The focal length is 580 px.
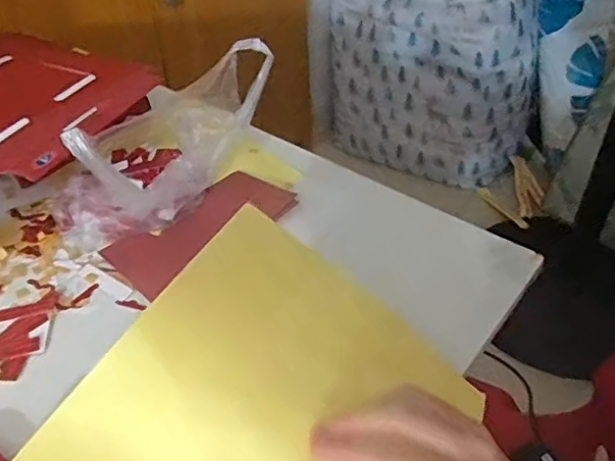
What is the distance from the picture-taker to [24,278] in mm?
533

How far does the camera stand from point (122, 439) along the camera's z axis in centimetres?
28.1

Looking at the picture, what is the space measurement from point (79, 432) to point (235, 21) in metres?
1.122

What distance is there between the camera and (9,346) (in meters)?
0.476

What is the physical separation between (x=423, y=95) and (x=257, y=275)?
3.836ft

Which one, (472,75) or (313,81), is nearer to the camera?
(472,75)

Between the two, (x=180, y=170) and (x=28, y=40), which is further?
(x=28, y=40)

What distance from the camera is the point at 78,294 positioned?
1.695ft

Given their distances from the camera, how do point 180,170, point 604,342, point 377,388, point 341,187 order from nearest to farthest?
point 377,388 < point 180,170 < point 341,187 < point 604,342

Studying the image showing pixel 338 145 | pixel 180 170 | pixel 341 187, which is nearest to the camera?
pixel 180 170

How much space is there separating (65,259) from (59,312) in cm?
6.7

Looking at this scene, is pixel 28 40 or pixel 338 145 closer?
pixel 28 40

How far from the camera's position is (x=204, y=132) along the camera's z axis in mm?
599

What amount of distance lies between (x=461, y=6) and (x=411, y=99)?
26.6 cm

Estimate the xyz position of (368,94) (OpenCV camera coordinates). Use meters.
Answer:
(0.155, -0.344, 1.469)

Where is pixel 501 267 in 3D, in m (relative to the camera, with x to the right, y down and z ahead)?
(0.182, 0.035, 0.542)

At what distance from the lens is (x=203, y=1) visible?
116.1cm

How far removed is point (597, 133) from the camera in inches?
45.39

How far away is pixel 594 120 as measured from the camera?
1155mm

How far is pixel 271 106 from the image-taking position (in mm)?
1535

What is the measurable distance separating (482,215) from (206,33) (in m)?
0.780

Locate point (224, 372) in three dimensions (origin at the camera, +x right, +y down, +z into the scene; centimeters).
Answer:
(-4.5, 7.8, 31.7)

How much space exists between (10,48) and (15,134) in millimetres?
216
